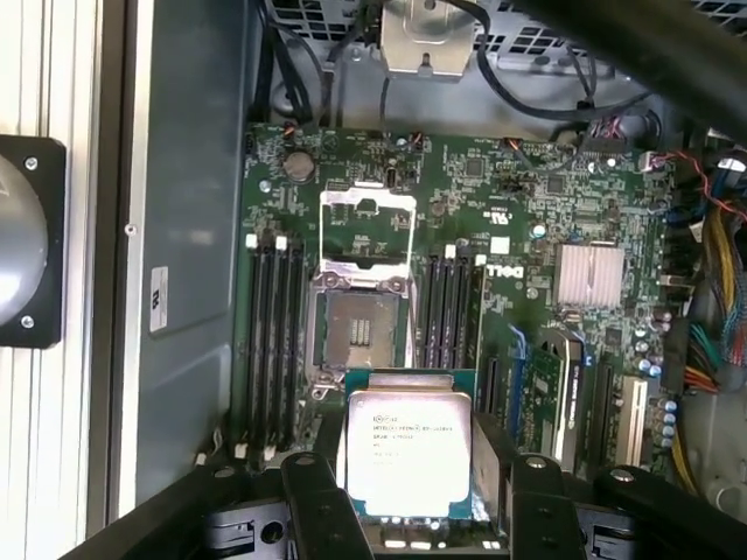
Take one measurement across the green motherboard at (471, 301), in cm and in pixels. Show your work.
Real size ≈ 30.5 cm
Endpoints: (236, 289), (665, 312)
Size in pixels = √((665 − 236)² + (312 − 289)²) = 430 px
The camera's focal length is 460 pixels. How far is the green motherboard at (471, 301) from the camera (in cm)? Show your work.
Depth = focal length × real size / size in pixels = 460 × 30.5 / 430 = 32.6 cm
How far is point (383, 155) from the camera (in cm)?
32.3
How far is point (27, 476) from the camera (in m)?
0.357
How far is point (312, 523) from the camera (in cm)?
8.3
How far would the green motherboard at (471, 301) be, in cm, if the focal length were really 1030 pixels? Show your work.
Depth = focal length × real size / size in pixels = 1030 × 30.5 / 430 = 73.1 cm
